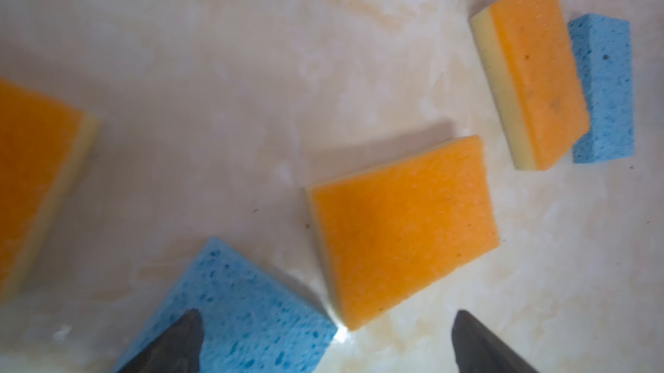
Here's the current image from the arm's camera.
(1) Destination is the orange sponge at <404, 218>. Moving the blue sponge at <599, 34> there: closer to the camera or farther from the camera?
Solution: closer
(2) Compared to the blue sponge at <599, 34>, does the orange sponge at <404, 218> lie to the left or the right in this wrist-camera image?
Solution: left
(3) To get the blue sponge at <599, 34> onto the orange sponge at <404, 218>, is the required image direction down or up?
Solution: down
